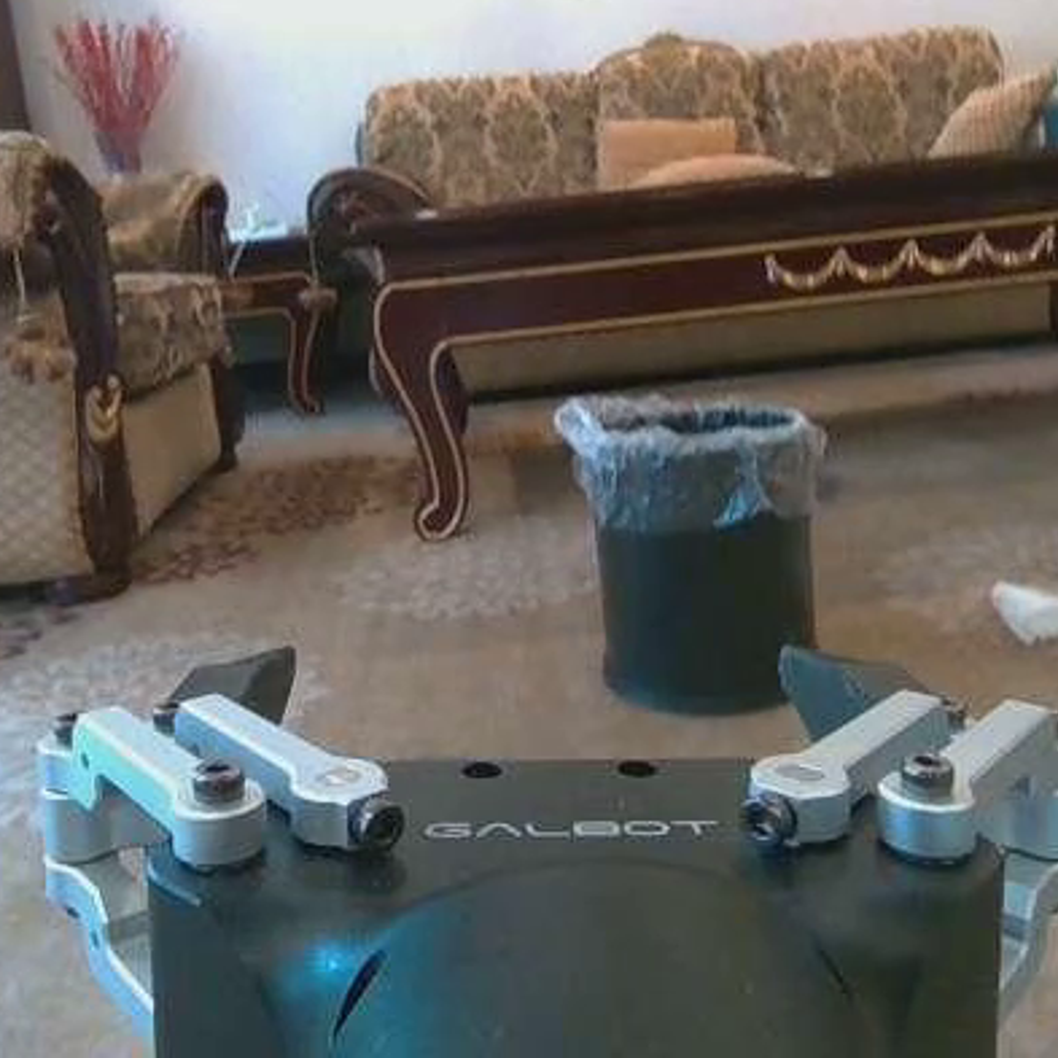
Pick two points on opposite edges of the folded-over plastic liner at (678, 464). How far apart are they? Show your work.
Real span ≈ 22.9 cm
Opposite edges: (577, 464), (817, 464)
Apparent span = 817 − 577 = 240 px
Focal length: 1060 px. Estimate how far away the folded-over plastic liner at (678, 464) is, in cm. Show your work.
Distance = focal length × real span ÷ apparent span = 1060 × 22.9 ÷ 240 = 101.1 cm
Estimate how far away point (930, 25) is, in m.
3.639
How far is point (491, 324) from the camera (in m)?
1.632
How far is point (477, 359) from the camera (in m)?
2.760
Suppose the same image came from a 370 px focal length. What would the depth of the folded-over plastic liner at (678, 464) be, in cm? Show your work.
Distance = focal length × real span ÷ apparent span = 370 × 22.9 ÷ 240 = 35.3 cm
